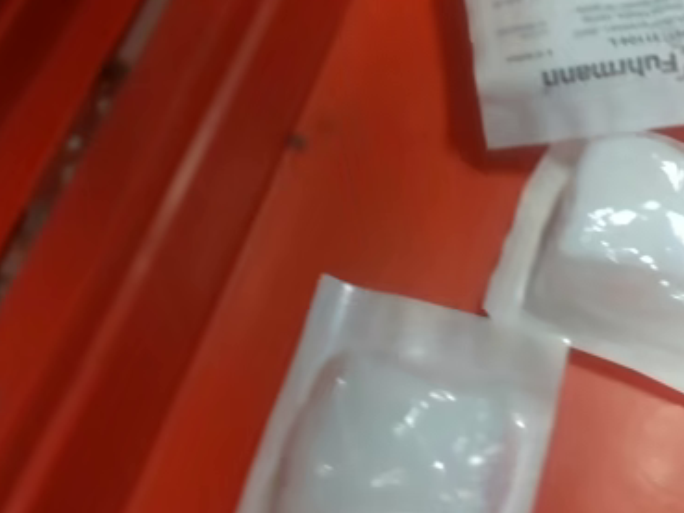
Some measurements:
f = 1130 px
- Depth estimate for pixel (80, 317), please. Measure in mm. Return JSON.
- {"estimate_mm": 237}
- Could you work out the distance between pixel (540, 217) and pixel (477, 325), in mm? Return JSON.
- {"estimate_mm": 36}
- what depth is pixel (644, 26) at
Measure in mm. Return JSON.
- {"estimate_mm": 312}
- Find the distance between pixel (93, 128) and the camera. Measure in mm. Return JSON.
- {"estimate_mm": 327}
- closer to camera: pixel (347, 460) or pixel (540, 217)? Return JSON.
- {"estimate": "pixel (347, 460)"}
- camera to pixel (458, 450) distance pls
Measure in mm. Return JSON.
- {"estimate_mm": 266}
